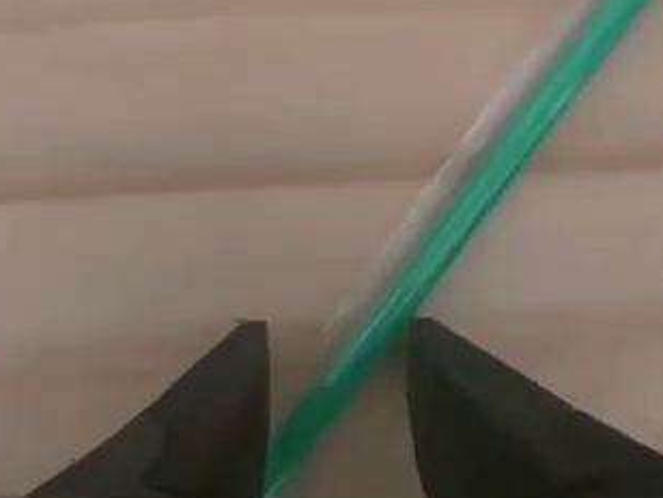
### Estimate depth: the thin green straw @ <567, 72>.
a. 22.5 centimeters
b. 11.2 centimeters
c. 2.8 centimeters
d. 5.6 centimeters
b

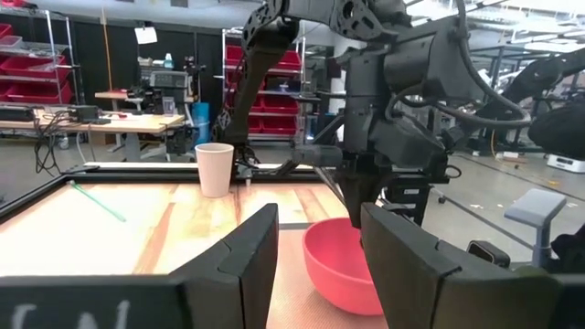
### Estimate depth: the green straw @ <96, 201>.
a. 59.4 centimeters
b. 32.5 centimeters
a

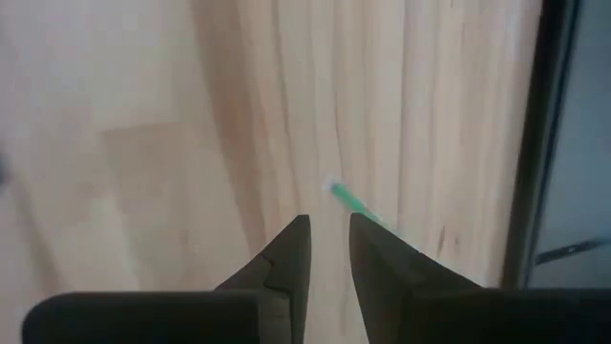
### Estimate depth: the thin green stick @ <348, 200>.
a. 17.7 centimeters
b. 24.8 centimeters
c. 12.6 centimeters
b

